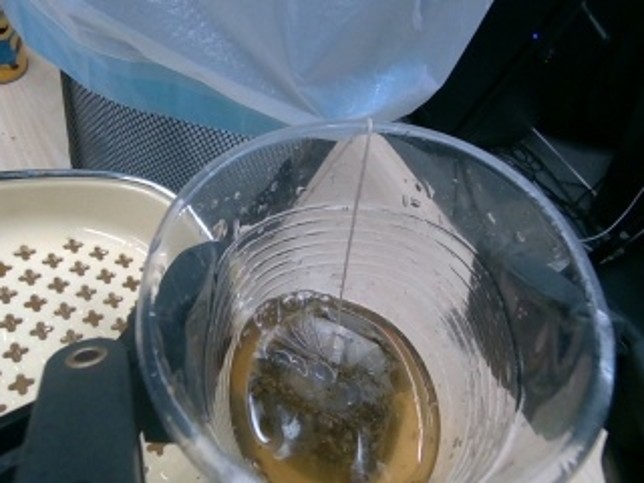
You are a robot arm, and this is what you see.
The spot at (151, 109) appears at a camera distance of 21 centimeters.
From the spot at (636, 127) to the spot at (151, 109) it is 218 centimeters.
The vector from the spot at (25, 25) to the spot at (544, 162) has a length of 245 centimeters.
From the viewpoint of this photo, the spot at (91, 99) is 27 centimeters away.
